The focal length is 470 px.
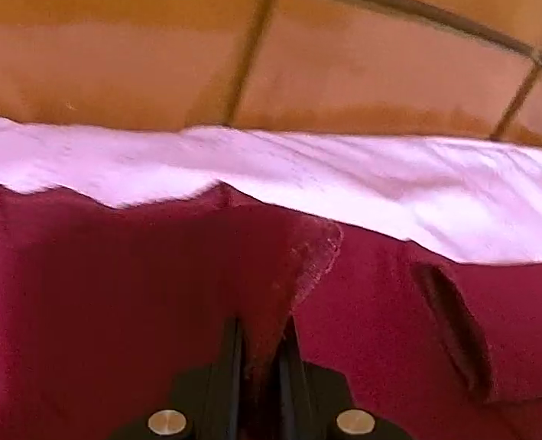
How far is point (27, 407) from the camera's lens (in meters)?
0.172

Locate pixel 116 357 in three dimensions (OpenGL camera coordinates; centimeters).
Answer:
(-7.0, -6.4, -20.0)

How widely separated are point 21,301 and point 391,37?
1.255 ft

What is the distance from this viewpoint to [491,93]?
0.523m

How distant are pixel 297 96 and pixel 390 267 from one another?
0.700ft

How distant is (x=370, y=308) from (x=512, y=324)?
0.099 meters

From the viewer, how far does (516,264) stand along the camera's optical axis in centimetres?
31.2

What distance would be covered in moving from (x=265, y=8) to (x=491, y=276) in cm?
26.8

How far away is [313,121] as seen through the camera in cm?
46.7

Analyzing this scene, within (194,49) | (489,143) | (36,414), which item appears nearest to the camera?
(36,414)

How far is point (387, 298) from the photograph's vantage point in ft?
0.903

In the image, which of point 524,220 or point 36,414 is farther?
point 524,220

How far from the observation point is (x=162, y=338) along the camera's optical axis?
0.213 metres

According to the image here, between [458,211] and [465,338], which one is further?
[458,211]

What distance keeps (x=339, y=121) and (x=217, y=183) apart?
216mm

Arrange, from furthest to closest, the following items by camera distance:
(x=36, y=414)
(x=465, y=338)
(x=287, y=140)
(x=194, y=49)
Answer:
(x=287, y=140)
(x=194, y=49)
(x=465, y=338)
(x=36, y=414)

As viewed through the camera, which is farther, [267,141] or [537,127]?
[537,127]

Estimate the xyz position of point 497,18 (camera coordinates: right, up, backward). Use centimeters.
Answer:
(24.7, 21.6, -43.2)

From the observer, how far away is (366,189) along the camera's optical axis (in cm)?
38.3

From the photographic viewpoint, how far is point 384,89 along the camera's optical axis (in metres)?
0.464

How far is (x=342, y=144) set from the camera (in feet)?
1.465

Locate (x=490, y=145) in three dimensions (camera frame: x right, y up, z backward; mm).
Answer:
(297, 100, -580)

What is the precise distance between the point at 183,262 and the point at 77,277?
57mm
